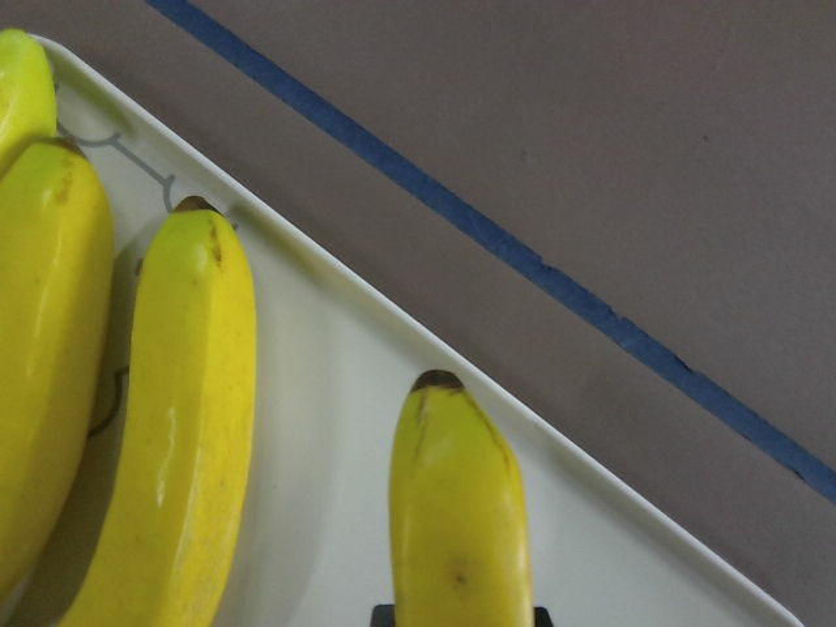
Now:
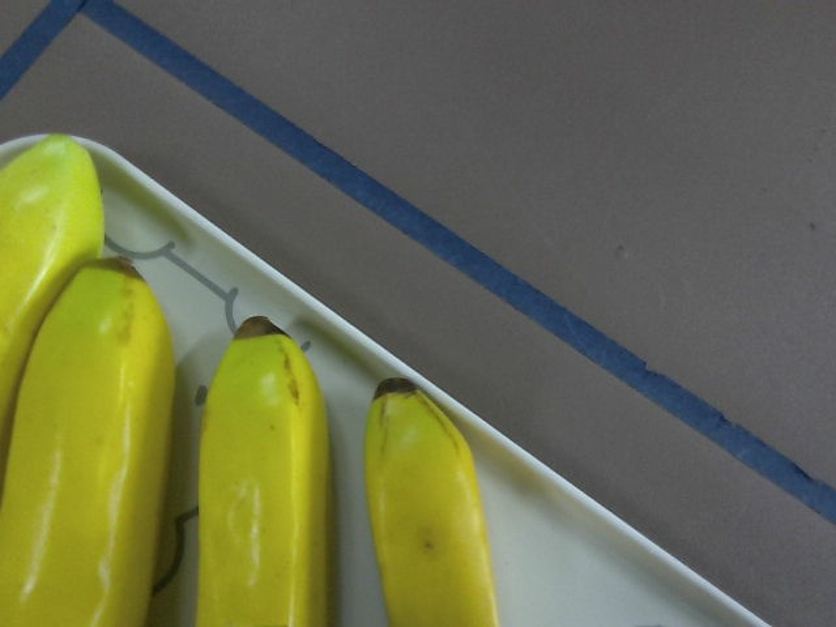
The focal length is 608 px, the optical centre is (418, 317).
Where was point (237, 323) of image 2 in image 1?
[173, 204]
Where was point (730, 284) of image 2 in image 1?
[625, 190]
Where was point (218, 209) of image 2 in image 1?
[161, 105]
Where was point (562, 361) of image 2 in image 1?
[465, 252]
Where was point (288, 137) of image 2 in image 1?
[226, 43]
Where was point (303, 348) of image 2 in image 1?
[234, 227]
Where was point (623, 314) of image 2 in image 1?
[524, 213]
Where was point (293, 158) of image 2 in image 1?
[230, 62]
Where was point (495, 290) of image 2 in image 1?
[408, 187]
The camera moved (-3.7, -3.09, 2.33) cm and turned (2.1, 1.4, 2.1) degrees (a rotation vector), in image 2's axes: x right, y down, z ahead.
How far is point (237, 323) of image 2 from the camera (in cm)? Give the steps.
Same point in image 1: (173, 204)
Lens distortion: small
With the camera's turn undone = (173, 204) rotated by (-2.1, -1.4, -2.1) degrees = (153, 235)
Parallax in y = 235 − 323 = -88 px
Pixels from centre = 235 − 317 = -82 px
Depth = (focal length × move down − pixels from centre × move ahead) / parallax = (608 × (-3.09) − (-82) × 2.33) / (-88) = (-1878.72 − (-191.06)) / (-88) = -1687.66 / (-88) = 19.2 cm
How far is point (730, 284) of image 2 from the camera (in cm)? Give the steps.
Same point in image 1: (625, 190)
Lens distortion: small
With the camera's turn undone = (625, 190) rotated by (-2.1, -1.4, -2.1) degrees = (603, 207)
Parallax in x = 603 − 730 = -127 px
Pixels from centre = 603 − 418 = 185 px
Depth = (focal length × move right − pixels from centre × move ahead) / parallax = (608 × (-3.7) − 185 × 2.33) / (-127) = (-2249.6 − 431.05) / (-127) = -2680.65 / (-127) = 21.1 cm
